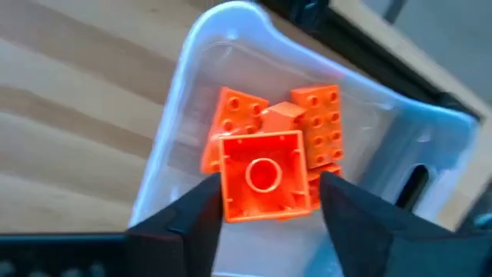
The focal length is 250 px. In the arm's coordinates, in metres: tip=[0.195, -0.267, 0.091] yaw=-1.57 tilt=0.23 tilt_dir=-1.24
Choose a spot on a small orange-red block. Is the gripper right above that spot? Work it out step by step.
Small orange-red block: pixel (318, 99)
Going straight down, the gripper lands at: (275, 181)
Offset right in the picture ≈ 0.057 m
Offset up in the picture ≈ 0.025 m
Picture right, in the arm's axes = (cos(yaw), sin(yaw)) = (cos(-1.57), sin(-1.57)) = (0.001, -1.000)
Picture up, in the arm's axes = (-sin(yaw), cos(yaw)) = (1.000, 0.001)
Move = offset right × picture right + offset up × picture up = 0.057 × (0.001, -1.000) + 0.025 × (1.000, 0.001) = (0.025, -0.057) m
Goal = tip + move = (0.195, -0.267) + (0.025, -0.057) = (0.220, -0.324) m
Length of the move = √(0.025² + (-0.057)²) = 0.062 m
Lined up (within 0.02 m)? 0.062 ≥ 0.02, so no
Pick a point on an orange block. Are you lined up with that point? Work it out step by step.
Orange block: pixel (240, 108)
Going straight down, the gripper lands at: (275, 181)
Offset right in the picture ≈ -0.002 m
Offset up in the picture ≈ 0.020 m
Picture right, in the arm's axes = (cos(yaw), sin(yaw)) = (cos(-1.57), sin(-1.57)) = (0.001, -1.000)
Picture up, in the arm's axes = (-sin(yaw), cos(yaw)) = (1.000, 0.001)
Move = offset right × picture right + offset up × picture up = -0.002 × (0.001, -1.000) + 0.020 × (1.000, 0.001) = (0.020, 0.002) m
Goal = tip + move = (0.195, -0.267) + (0.020, 0.002) = (0.215, -0.265) m
Length of the move = √(0.020² + 0.002²) = 0.02010 m
Lined up (within 0.02 m)? 0.02010 ≥ 0.02, so no
